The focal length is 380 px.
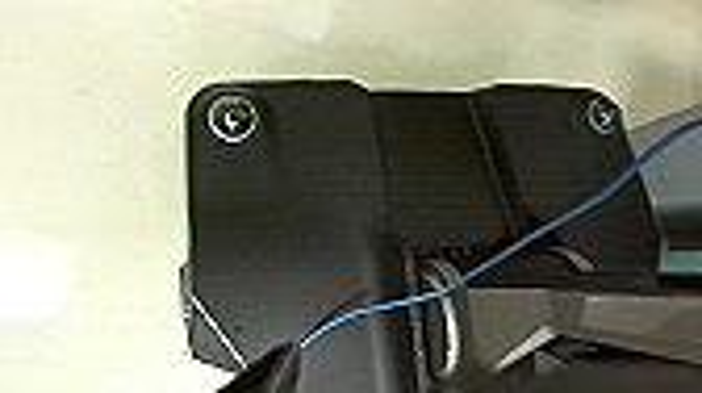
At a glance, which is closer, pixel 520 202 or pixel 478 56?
pixel 520 202

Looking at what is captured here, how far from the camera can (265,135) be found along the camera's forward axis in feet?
1.467

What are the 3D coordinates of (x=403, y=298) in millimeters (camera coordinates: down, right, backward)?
(104, 53, -386)

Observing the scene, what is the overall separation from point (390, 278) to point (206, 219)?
0.687ft

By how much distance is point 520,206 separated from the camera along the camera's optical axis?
0.508 m

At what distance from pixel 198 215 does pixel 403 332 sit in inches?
9.85

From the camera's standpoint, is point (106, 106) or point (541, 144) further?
point (106, 106)

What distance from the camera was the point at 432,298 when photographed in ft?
1.199

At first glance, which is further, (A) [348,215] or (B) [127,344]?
(B) [127,344]

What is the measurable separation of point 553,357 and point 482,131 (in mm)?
360

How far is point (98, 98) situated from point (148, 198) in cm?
20.3

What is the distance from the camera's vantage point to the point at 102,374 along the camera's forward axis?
2.007ft

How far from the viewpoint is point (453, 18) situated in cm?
88.4

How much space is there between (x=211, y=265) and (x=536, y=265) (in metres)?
0.339

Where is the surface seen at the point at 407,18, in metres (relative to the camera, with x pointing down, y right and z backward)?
(-0.400, 0.127, -0.854)

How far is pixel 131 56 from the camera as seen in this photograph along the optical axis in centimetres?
70.2

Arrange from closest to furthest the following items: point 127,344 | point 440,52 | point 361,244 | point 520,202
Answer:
point 361,244, point 520,202, point 127,344, point 440,52

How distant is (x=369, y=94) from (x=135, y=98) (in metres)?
0.448

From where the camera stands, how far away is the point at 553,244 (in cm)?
49.6

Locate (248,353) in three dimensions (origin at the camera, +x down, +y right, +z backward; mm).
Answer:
(159, -104, -384)

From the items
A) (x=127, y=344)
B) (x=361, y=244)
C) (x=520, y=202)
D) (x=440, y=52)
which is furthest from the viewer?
(x=440, y=52)

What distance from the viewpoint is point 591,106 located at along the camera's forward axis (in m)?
0.574

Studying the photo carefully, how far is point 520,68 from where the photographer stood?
0.924m
